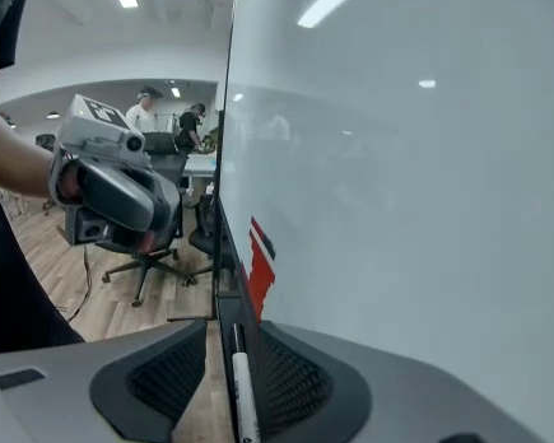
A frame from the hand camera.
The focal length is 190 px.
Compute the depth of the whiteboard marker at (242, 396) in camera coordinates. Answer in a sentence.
The camera is separated from the whiteboard marker at (242, 396) by 5.3 in.
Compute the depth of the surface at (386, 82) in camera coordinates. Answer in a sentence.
The camera is separated from the surface at (386, 82) by 2.9 in.
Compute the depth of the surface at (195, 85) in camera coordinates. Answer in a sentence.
The camera is separated from the surface at (195, 85) by 124.0 in.
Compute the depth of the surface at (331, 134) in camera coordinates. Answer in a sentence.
The camera is separated from the surface at (331, 134) by 4.6 in.
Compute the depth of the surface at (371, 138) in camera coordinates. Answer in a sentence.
The camera is separated from the surface at (371, 138) by 3.5 in.
